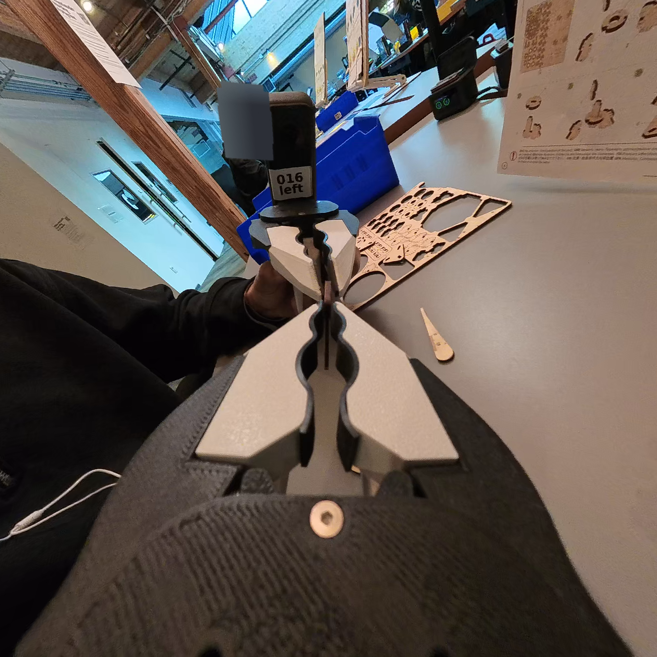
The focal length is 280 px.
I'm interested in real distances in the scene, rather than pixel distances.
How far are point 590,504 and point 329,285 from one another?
14.9 centimetres

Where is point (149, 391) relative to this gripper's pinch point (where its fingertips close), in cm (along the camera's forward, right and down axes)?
(17.9, -21.6, 9.1)

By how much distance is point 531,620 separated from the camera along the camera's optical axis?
0.039m

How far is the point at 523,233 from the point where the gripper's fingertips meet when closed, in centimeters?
18.8

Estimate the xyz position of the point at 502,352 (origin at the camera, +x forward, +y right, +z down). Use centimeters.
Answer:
(17.1, 10.8, 1.5)

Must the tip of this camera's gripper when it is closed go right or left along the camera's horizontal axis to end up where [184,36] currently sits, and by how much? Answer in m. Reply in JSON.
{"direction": "left", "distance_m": 2.335}

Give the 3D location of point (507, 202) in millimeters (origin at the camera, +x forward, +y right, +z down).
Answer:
(261, 169, -119)

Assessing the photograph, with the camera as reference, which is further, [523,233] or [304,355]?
[523,233]

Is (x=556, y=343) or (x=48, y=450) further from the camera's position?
(x=48, y=450)

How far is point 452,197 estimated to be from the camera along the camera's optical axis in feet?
1.063

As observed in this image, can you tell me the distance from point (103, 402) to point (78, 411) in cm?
2.3

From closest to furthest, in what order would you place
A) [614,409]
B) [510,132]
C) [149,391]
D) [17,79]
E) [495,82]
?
[614,409]
[510,132]
[149,391]
[495,82]
[17,79]

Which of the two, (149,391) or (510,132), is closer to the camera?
(510,132)

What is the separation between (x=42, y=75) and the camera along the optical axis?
3.593 metres

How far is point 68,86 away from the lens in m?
3.771

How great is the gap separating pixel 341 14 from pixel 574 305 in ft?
24.454

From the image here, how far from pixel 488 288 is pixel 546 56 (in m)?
0.181

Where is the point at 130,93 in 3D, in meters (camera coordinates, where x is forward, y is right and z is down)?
(1.442, -1.036, -1.231)

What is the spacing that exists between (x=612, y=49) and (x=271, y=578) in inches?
12.51

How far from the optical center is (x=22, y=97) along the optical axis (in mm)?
3365

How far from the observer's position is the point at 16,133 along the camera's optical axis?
304.7 cm

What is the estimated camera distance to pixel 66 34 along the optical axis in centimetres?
129.0

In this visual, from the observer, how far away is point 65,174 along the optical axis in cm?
333.5

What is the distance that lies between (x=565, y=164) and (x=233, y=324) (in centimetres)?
36.7

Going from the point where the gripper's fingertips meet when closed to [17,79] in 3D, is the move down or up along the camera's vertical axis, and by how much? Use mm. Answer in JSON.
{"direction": "up", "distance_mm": 2791}

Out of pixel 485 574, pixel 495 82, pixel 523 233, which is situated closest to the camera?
pixel 485 574

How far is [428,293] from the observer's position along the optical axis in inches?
9.64
